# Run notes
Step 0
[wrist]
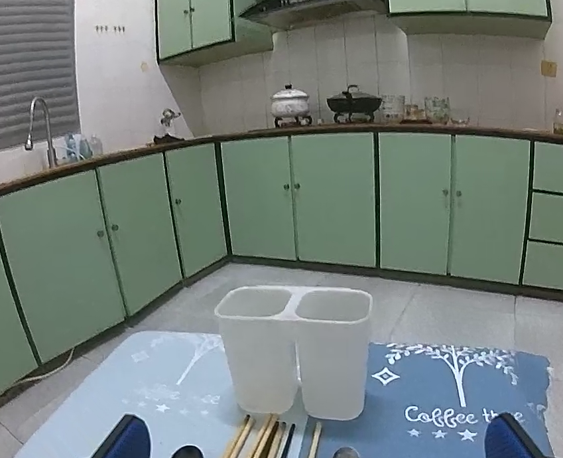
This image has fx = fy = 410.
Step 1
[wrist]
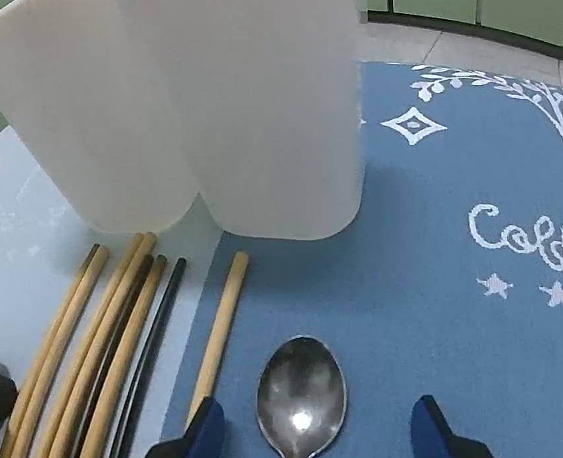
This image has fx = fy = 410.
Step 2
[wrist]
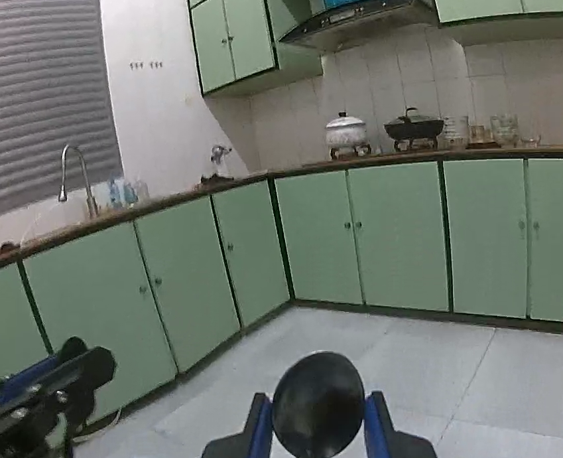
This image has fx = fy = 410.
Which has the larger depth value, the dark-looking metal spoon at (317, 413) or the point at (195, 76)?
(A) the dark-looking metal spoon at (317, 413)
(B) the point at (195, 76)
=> B
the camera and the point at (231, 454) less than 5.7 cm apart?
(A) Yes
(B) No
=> B
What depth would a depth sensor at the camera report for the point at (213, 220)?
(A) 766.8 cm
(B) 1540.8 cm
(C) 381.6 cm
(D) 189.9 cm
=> D
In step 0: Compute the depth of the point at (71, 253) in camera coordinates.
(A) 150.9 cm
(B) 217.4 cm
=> A
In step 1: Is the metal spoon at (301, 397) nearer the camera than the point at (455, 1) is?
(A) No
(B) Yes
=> B
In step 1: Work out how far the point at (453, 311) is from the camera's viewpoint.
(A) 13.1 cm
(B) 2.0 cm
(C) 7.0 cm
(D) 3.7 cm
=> A
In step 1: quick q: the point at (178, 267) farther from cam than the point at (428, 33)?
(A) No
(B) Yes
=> A
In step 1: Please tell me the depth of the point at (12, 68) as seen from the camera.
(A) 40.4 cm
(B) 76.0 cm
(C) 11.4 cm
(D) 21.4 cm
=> C
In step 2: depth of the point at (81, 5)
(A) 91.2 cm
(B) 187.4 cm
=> B
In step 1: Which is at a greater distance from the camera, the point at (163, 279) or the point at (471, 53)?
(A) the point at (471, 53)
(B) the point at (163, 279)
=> A
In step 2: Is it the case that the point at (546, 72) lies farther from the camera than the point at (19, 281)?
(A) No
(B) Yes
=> B
